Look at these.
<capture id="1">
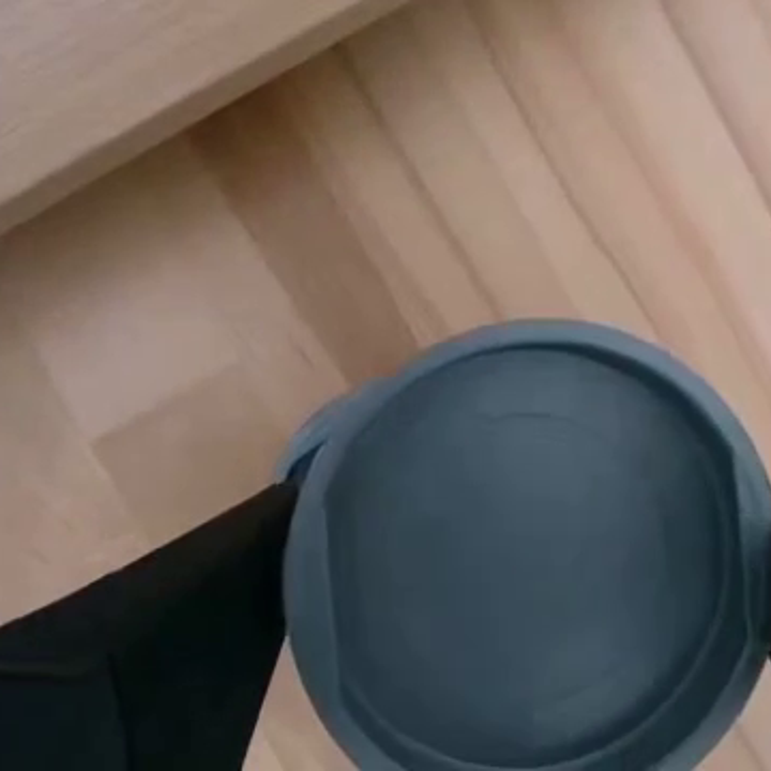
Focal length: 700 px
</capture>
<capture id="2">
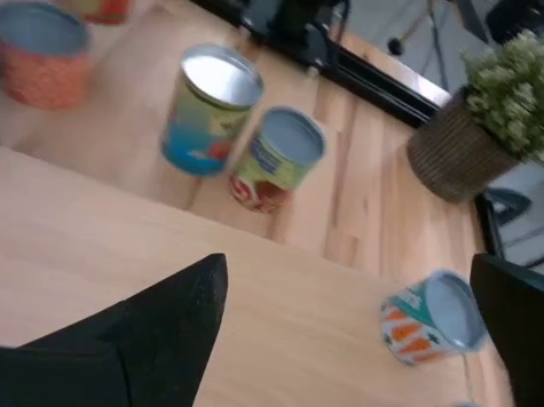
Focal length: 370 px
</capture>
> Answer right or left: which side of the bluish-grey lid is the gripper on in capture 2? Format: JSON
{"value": "right"}
